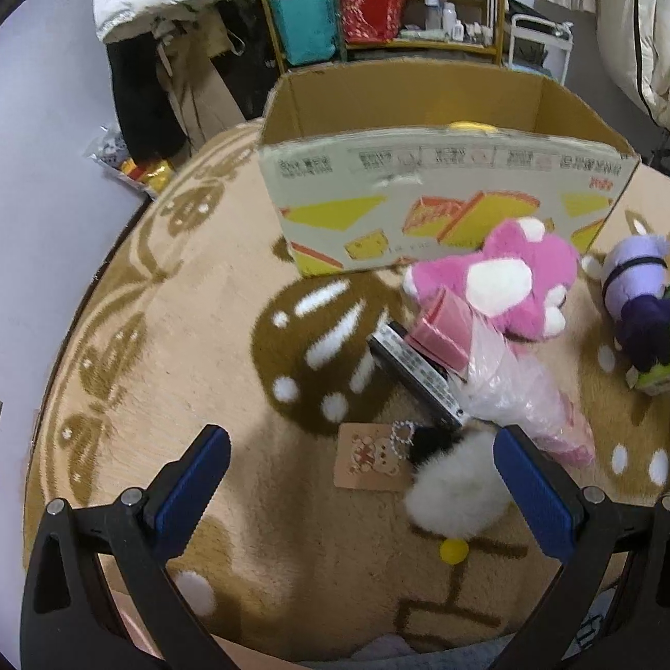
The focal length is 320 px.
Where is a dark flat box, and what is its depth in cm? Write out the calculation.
Location: (418, 372)
Edges: (377, 330), (463, 423)
Size in the image = sqrt((463 - 377)**2 + (423 - 330)**2) = 127 px
Real size ~ 6.2 cm
Distance from the camera = focal length * real size / size in the image = 320 * 6.2 / 127 = 15.6 cm
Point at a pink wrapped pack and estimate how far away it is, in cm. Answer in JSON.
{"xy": [521, 391], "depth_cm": 13.6}
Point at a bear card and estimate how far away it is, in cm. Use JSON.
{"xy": [372, 456], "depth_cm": 17.7}
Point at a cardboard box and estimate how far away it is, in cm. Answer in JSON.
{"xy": [445, 171], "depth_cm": 14.9}
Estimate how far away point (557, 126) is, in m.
0.203
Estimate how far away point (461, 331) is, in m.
0.143
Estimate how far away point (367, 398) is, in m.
0.195
